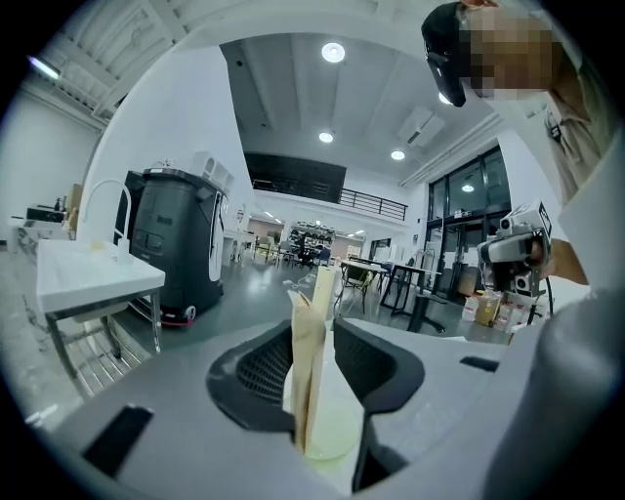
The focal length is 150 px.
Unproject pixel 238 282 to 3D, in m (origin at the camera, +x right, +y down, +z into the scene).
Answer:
(-1.137, 0.525, 2.099)

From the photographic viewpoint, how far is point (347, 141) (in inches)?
227.04

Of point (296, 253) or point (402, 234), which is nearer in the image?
point (296, 253)

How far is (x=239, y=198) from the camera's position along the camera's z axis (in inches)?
138.77

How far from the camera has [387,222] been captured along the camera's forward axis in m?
6.234

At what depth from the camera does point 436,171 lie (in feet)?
14.060

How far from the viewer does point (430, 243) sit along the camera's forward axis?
4.907m

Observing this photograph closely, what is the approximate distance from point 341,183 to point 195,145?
633.9 centimetres

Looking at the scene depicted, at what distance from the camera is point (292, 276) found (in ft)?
11.275

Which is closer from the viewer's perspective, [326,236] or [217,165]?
[217,165]

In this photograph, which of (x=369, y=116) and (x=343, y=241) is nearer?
(x=369, y=116)

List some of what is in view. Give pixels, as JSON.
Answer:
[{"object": "wrapped toothbrush", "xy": [305, 382]}, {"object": "pale cup", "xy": [337, 438]}]

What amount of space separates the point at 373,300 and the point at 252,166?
8.201 meters

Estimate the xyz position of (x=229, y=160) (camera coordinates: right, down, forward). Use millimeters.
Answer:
(-1807, -1904, 2658)

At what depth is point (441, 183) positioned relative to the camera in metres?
4.531

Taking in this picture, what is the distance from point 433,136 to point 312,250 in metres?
6.127

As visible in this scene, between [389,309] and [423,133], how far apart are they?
547.2 cm

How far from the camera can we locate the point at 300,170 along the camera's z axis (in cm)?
687.2
